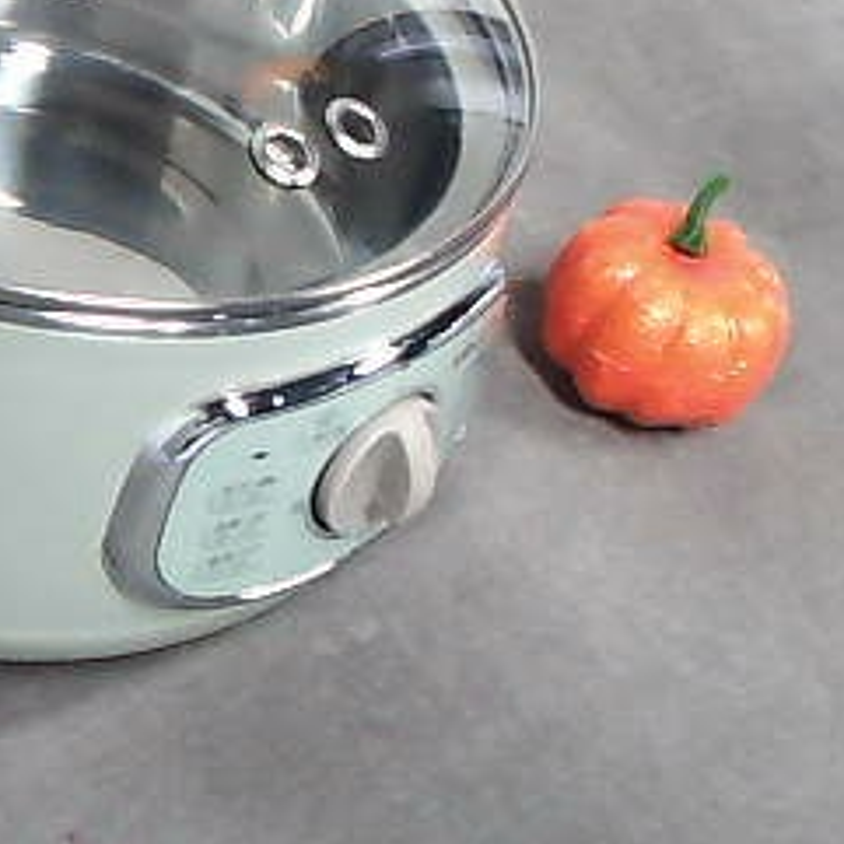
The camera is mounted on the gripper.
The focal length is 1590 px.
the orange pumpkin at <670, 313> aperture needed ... 8.0 centimeters.
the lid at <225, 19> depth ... 47.7 centimeters.
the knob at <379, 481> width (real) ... 3.4 centimeters.
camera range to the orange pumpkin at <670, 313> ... 51.4 centimeters.
